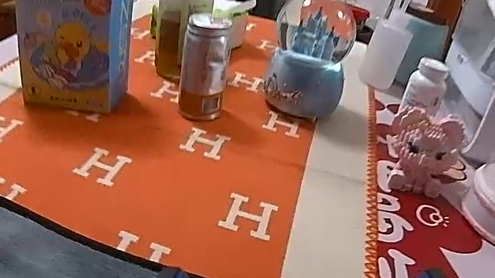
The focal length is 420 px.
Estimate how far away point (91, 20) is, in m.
0.376
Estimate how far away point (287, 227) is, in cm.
36.0
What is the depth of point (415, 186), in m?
0.451
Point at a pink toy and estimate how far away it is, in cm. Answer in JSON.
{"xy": [427, 145], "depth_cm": 42.5}
